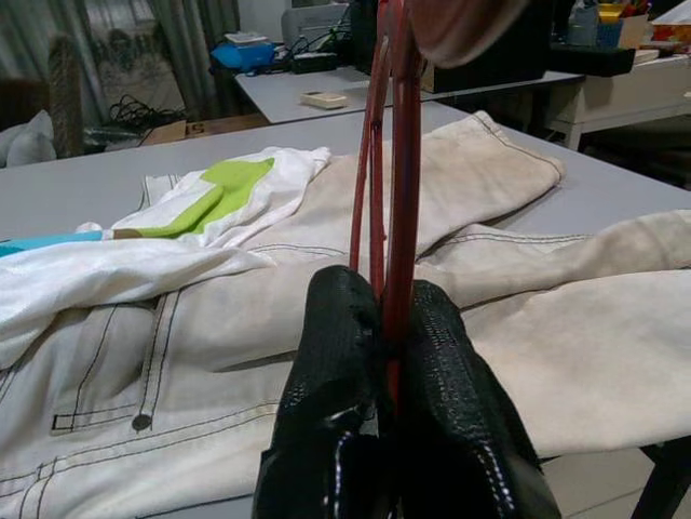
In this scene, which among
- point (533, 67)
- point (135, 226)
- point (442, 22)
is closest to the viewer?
point (442, 22)

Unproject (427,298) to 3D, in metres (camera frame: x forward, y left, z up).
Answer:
(0.078, -0.015, -0.007)

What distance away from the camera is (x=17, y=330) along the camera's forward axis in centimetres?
18.7

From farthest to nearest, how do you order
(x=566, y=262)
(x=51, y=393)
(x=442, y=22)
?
(x=566, y=262) > (x=51, y=393) > (x=442, y=22)

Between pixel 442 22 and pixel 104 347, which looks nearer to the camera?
pixel 442 22

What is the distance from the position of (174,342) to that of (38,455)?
7.4cm

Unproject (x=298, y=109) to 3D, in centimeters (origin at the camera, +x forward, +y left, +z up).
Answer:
(88.1, 8.8, 29.8)

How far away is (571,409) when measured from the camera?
0.19m

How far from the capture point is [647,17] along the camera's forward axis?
38.22 inches

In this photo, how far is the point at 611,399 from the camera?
20.0 cm

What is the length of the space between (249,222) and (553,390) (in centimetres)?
26.3

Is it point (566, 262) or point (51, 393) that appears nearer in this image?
point (51, 393)

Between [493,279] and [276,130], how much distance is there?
60.1 centimetres

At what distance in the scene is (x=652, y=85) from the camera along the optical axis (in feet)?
3.19

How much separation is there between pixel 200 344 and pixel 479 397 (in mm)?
181

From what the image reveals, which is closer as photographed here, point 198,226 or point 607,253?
point 607,253

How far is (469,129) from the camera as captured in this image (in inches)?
21.53

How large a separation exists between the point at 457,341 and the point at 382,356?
1.2 centimetres

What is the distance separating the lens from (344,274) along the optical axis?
0.259 feet

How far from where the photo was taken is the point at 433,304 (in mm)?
77

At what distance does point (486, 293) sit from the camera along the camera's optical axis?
24.5cm

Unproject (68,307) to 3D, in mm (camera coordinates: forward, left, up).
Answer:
(198, 124, -22)
